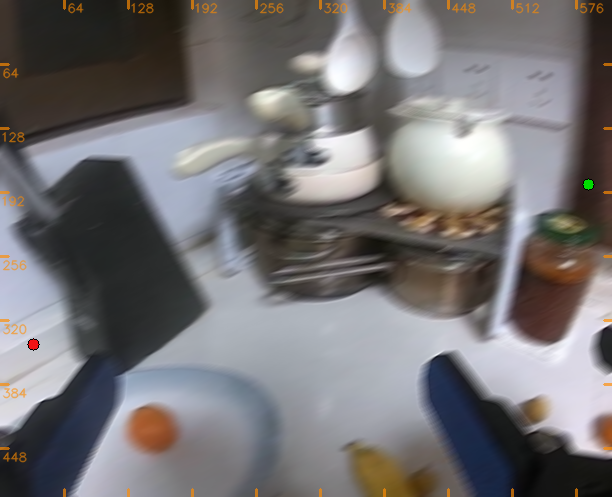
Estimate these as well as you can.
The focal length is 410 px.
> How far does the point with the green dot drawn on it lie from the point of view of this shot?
I'd say 44.4 cm.
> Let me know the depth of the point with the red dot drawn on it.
I'd estimate 40.8 cm.
